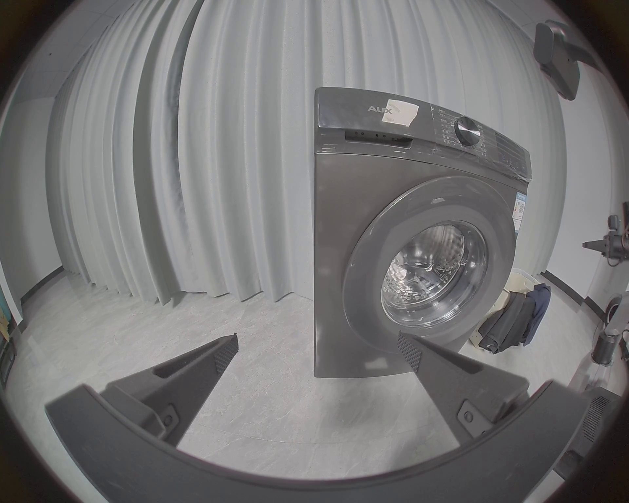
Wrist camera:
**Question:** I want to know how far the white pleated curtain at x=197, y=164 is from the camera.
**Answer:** Around 705mm

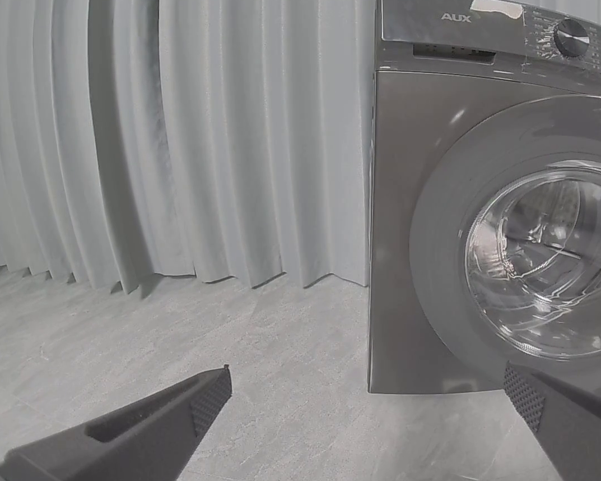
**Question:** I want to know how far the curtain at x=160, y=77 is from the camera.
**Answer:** Around 906mm

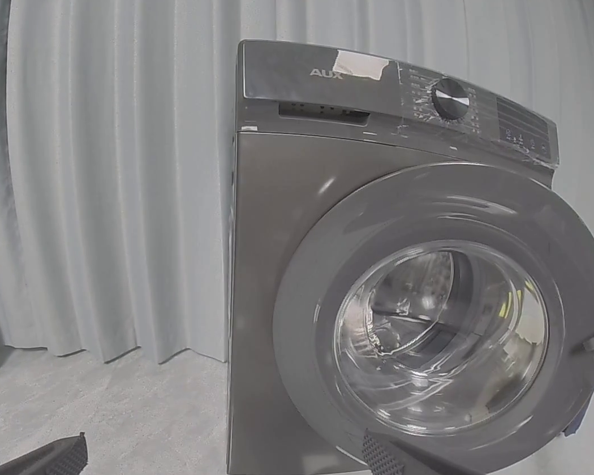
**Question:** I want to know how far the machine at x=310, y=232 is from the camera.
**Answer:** Around 392mm

